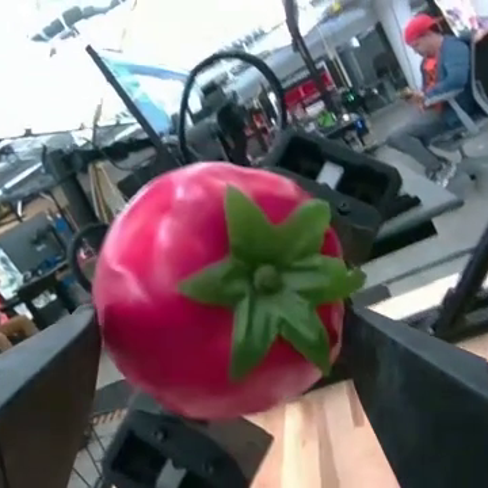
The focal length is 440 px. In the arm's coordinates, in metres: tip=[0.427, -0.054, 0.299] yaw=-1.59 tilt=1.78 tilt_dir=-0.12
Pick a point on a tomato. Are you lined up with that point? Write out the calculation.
Tomato: pixel (224, 279)
Going straight down, the gripper lands at: (224, 324)
Error right in the image ≈ 0.005 m
Error up in the image ≈ -0.011 m (measured in the arm's xy plane; from this camera angle, the point appears above the landing spot)
Image right, in the arm's axes = (cos(yaw), sin(yaw)) = (cos(-1.59), sin(-1.59)) = (-0.019, -1.000)
Image up, in the arm's axes = (-sin(yaw), cos(yaw)) = (1.000, -0.019)
Move = error right × image right + error up × image up = 0.005 × (-0.019, -1.000) + (-0.011) × (1.000, -0.019) = (-0.011, -0.005) m
Target = tip + move = (0.427, -0.054) + (-0.011, -0.005) = (0.416, -0.059) m
Length of the move = √((-0.011)² + (-0.005)²) = 0.012 m
Lined up (within 0.02 m)? 0.012 < 0.02, so yes
